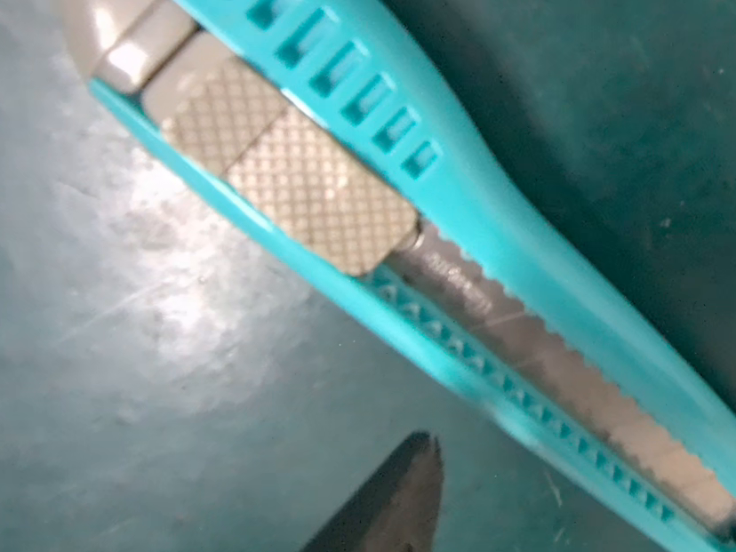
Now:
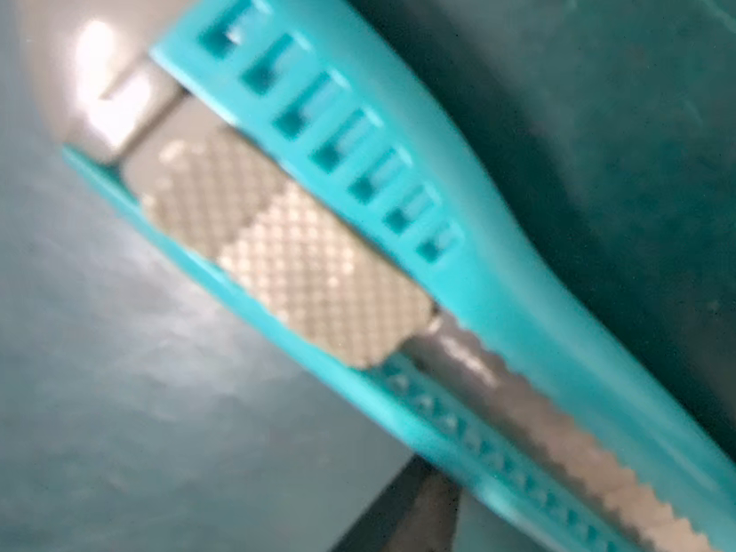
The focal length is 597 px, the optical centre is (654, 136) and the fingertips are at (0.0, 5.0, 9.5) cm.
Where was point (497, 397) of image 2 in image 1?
[476, 305]
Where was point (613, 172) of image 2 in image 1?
[572, 105]
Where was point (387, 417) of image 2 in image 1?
[379, 322]
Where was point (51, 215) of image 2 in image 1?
[66, 160]
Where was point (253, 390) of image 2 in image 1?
[255, 321]
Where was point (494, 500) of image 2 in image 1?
[476, 399]
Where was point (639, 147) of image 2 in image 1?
[593, 81]
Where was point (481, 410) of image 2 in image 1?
[462, 318]
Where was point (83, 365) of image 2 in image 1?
[95, 303]
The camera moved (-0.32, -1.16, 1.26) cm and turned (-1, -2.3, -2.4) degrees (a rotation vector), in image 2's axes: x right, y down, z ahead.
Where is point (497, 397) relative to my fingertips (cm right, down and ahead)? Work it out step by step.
Match in image 1: (476, 305)
Lens distortion: small
Corrected for the turn = (476, 305) rotated by (1, 2.3, 2.4) degrees = (496, 285)
Parallax in y = 285 - 397 = -112 px
Pixels from centre = 285 - 136 = 149 px
Depth = (focal length * move down - pixels from centre * move ahead) / parallax = (597 * (-1.16) - 149 * 1.26) / (-112) = (-692.52 - 187.74) / (-112) = -880.26 / (-112) = 7.9 cm
Right of the camera: about -2.1 cm
Down from the camera: about 3.2 cm
Offset = (right, down, depth) - fingertips = (-2.1, 3.2, 7.9) - (0.0, 5.0, 9.5) = (-2.1, -1.8, -1.6) cm
Would closing now pinch that exact spot? no
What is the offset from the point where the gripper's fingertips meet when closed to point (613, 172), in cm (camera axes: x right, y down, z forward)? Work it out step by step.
Match in image 1: (572, 105)
Lens distortion: small
Corrected for the turn = (572, 105) rotated by (1, 2.3, 2.4) degrees = (598, 92)
Parallax in y = 92 - 172 = -80 px
Pixels from centre = 92 - 136 = -44 px
Depth = (focal length * move down - pixels from centre * move ahead) / parallax = (597 * (-1.16) - (-44) * 1.26) / (-80) = (-692.52 - (-55.44)) / (-80) = -637.08 / (-80) = 8.0 cm
Right of the camera = (x - centre x) * depth / focal length = (613 - 654) * 8.0 / 597 = -0.5 cm
Down from the camera = (y - centre y) * depth / focal length = (172 - 136) * 8.0 / 597 = 0.5 cm
Offset = (right, down, depth) - fingertips = (-0.5, 0.5, 8.0) - (0.0, 5.0, 9.5) = (-0.5, -4.5, -1.5) cm
Would closing now pinch that exact spot? no
